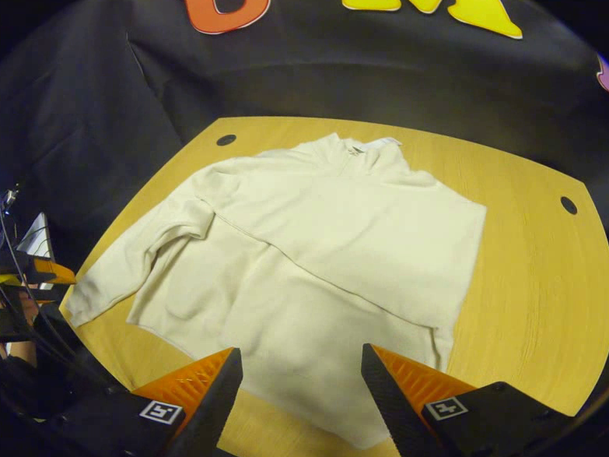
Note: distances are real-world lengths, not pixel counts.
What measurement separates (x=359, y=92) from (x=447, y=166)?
28.4 centimetres

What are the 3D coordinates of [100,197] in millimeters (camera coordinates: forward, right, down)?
(804, -879, -165)

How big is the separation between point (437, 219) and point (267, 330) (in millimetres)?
298

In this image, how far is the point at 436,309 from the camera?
0.820ft

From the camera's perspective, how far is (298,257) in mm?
331

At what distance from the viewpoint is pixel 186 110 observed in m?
0.721

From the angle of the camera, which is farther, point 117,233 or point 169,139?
point 169,139

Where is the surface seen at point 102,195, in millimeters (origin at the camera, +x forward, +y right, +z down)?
(807, -873, -176)

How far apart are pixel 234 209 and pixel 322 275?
0.200 metres

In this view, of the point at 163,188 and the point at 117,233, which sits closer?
the point at 117,233

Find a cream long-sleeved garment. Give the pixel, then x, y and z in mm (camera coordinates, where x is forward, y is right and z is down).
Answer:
[307,264], at (323, 4, 53)

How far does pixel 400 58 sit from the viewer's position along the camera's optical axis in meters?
0.381

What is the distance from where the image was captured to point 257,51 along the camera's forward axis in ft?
1.527

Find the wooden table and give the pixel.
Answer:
(541, 279)

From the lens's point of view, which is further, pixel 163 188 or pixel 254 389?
pixel 163 188

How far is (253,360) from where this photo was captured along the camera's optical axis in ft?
0.812

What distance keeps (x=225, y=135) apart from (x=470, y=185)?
62.0 centimetres

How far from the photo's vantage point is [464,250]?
0.299m

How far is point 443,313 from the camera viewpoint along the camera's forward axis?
244 millimetres
